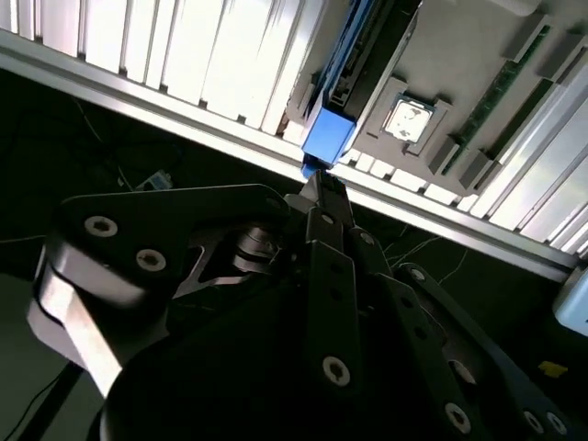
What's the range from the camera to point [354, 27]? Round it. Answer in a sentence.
Seen from the camera, point [354, 27] lies at a depth of 0.20 m.
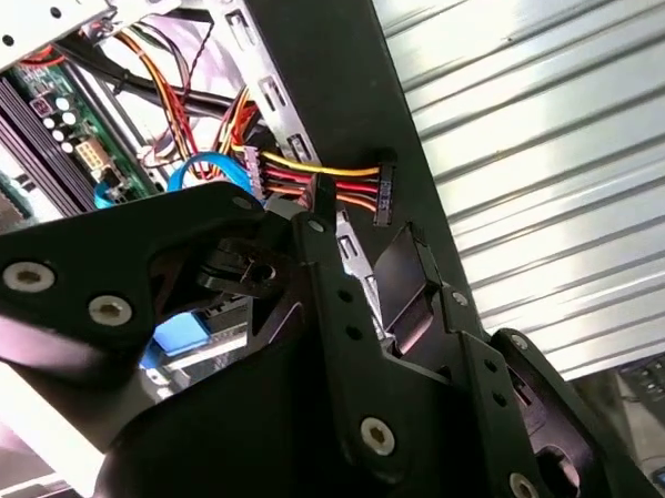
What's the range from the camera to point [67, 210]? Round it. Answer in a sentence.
Seen from the camera, point [67, 210] lies at a depth of 0.34 m.
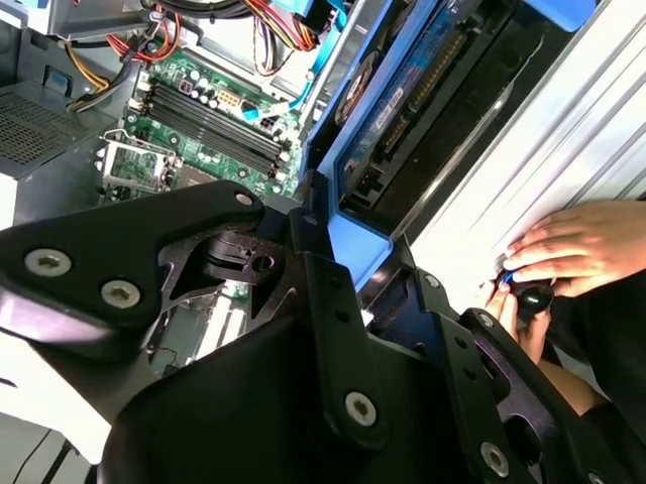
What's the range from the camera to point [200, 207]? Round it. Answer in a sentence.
Seen from the camera, point [200, 207] lies at a depth of 0.10 m.
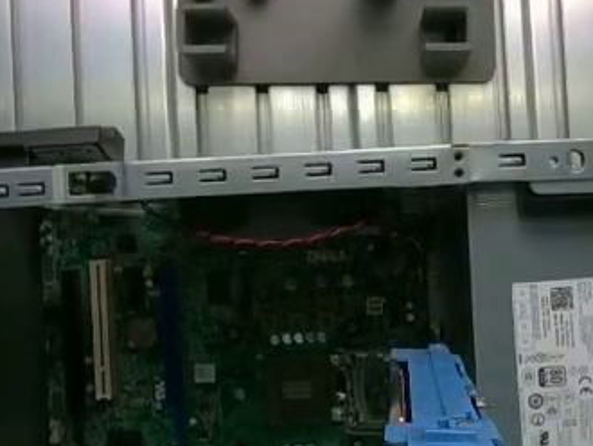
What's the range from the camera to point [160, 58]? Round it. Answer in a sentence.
Seen from the camera, point [160, 58] lies at a depth of 0.49 m.
